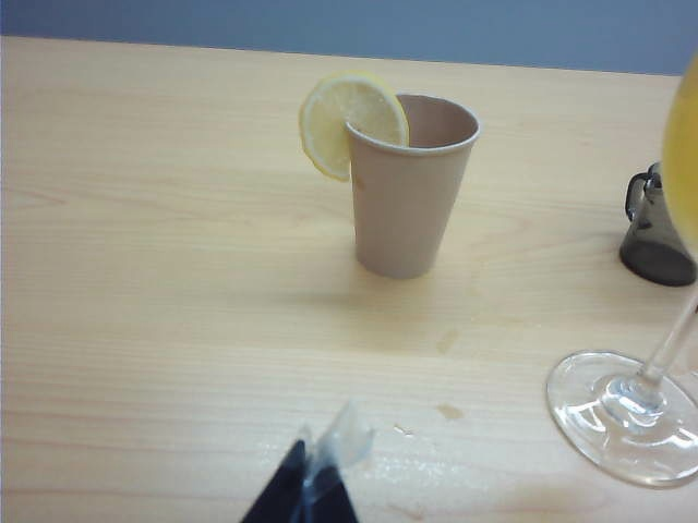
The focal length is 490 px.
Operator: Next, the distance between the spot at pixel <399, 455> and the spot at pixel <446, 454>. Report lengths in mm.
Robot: 21 mm
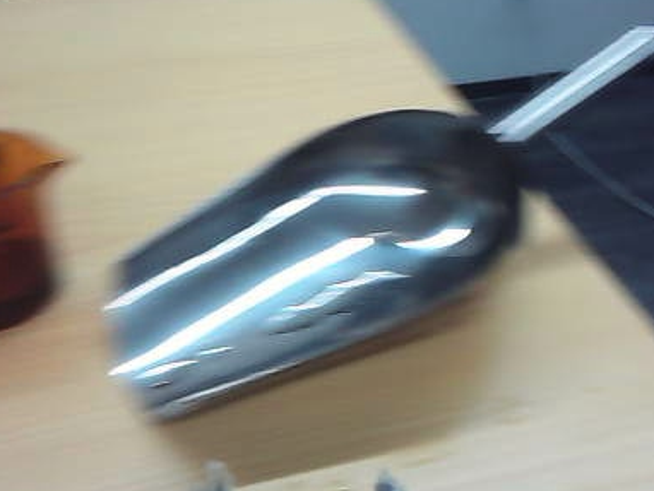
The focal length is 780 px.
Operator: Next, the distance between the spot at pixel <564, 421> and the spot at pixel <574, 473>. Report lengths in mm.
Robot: 22 mm
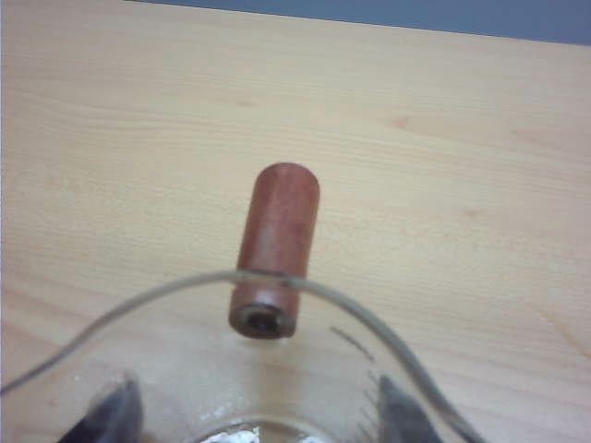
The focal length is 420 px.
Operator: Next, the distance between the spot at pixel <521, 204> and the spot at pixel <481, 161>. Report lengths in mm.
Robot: 36 mm
